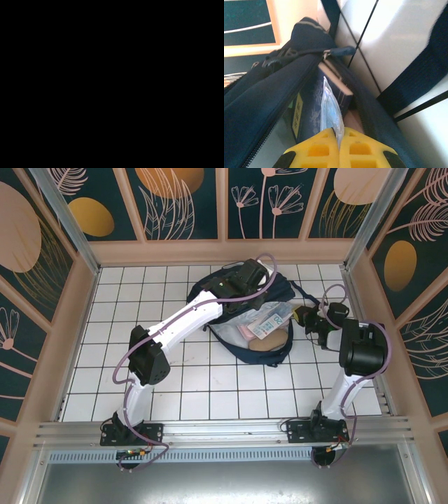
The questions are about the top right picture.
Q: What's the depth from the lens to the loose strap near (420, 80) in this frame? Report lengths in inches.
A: 4 inches.
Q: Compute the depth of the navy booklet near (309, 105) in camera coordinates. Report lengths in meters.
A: 0.20 meters.
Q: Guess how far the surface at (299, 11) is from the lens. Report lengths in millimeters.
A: 356 millimeters.
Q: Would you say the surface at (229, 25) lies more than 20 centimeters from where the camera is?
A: Yep.
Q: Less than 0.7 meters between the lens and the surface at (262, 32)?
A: Yep.
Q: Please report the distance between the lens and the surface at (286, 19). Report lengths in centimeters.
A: 37 centimeters.
